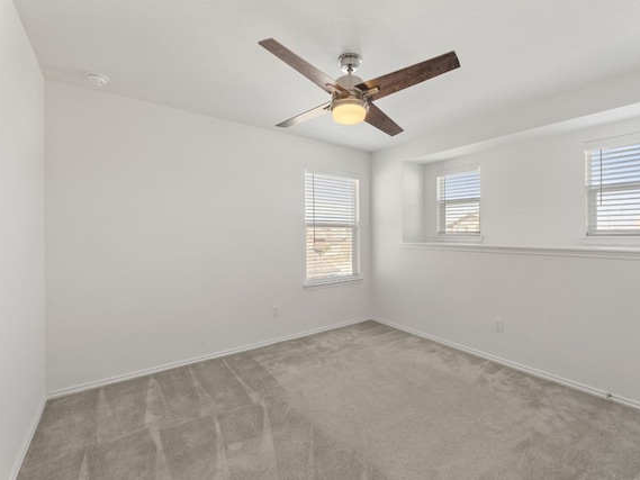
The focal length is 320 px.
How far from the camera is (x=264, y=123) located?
11.7ft

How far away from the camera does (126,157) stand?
9.73 ft

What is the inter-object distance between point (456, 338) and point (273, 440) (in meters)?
2.43

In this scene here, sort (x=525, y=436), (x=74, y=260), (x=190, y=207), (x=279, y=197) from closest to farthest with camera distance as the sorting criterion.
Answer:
1. (x=525, y=436)
2. (x=74, y=260)
3. (x=190, y=207)
4. (x=279, y=197)

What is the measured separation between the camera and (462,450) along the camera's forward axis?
1897mm

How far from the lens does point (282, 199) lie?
3909mm

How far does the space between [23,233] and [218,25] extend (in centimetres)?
176

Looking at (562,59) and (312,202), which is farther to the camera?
(312,202)

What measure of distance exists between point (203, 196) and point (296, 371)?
1.97 meters

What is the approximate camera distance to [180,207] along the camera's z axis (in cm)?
325

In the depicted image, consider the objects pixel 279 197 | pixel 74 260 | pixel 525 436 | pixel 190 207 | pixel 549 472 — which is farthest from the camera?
pixel 279 197

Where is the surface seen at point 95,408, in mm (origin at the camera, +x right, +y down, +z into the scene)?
(-1658, 1250, 2481)

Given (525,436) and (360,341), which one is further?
(360,341)

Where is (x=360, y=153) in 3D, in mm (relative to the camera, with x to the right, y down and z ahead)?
(592, -1246, 4624)

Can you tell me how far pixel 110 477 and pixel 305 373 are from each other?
5.09 ft

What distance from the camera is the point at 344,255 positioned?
4.58 meters

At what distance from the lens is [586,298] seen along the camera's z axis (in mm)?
2584

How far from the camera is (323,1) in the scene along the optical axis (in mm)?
1706

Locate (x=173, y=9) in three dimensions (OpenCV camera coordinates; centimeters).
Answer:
(-80, -126, 182)

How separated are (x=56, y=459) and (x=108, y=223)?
1.73m

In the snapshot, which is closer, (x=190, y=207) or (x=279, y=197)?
(x=190, y=207)

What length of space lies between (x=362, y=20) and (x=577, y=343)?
9.83 ft

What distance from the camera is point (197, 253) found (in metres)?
3.35
